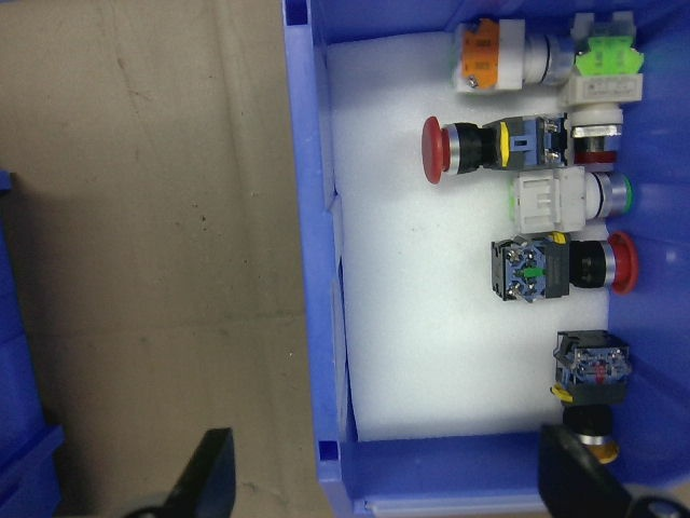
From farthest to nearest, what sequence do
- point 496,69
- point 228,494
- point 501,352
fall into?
point 501,352
point 496,69
point 228,494

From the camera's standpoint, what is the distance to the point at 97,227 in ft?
1.091

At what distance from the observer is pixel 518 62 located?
260mm

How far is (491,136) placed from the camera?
268mm

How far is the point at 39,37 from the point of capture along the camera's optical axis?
12.30 inches

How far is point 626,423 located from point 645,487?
0.034 meters

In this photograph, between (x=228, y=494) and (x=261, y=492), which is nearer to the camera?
(x=228, y=494)

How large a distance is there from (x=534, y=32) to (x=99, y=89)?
26.3cm

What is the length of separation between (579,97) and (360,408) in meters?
0.230

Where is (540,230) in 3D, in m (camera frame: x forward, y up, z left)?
(0.280, 0.016, -0.107)

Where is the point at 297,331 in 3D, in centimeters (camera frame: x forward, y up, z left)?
(34.1, -5.0, 3.6)

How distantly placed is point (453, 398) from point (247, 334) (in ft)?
0.479

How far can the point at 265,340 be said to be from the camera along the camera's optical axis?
343mm

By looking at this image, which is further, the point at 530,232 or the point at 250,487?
the point at 250,487

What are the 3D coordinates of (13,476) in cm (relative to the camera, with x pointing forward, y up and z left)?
(31.1, -13.7, 21.1)

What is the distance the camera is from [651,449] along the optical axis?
0.268 metres

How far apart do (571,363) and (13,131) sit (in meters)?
0.378

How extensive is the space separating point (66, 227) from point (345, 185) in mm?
190

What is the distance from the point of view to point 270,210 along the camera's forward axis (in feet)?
1.076

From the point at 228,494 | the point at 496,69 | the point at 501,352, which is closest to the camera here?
the point at 228,494

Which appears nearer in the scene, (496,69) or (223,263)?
(496,69)

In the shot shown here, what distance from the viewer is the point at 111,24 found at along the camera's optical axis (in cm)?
31.0

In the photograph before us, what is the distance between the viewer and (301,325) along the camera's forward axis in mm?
340
